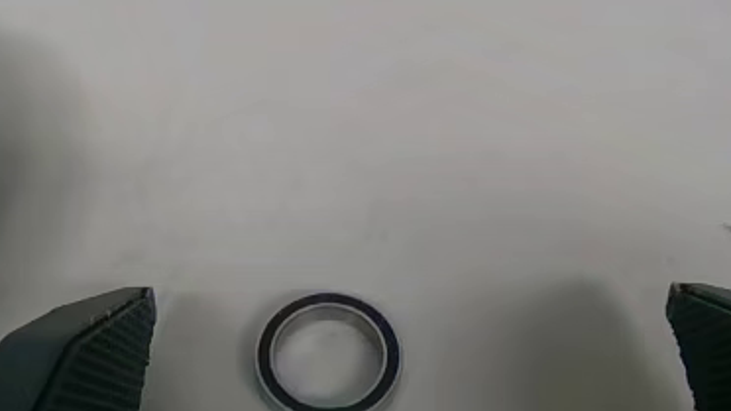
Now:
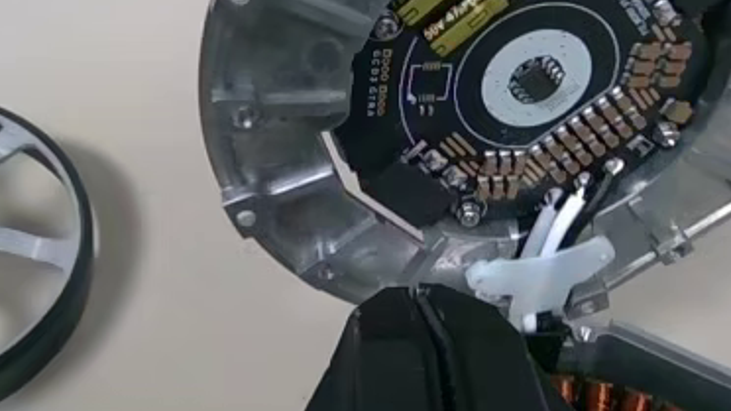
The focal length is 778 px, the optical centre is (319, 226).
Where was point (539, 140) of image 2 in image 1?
out of view
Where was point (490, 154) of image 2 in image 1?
out of view
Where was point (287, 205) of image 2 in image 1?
out of view
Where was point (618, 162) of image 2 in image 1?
out of view
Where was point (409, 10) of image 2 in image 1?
out of view
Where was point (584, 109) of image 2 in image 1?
out of view
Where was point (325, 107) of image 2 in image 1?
out of view
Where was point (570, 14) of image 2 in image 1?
out of view
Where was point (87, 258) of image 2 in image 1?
out of view
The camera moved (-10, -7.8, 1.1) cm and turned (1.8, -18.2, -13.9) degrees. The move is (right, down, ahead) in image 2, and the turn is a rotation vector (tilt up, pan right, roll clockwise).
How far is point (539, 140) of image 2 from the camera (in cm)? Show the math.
Same point in image 1: out of view, so can't triangulate
Depth ≈ 11.7 cm
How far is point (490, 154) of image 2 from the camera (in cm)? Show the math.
Same point in image 1: out of view, so can't triangulate
Depth ≈ 11.7 cm
